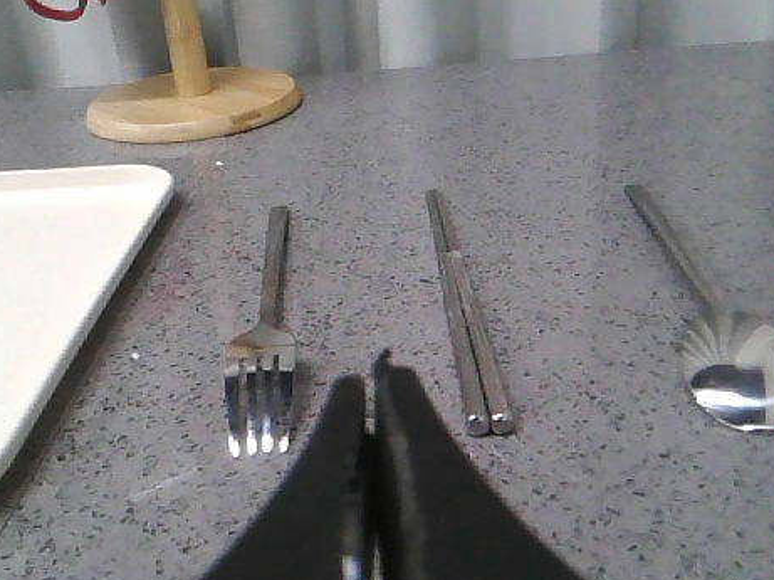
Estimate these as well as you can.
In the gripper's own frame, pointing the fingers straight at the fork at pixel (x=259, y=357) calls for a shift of 4 centimetres left and 7 centimetres down.
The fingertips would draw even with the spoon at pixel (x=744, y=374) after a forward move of 13 centimetres.
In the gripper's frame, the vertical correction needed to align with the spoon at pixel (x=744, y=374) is 7 centimetres down.
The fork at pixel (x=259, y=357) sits 16 centimetres from the gripper's fingertips.
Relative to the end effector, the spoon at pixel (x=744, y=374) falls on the right.
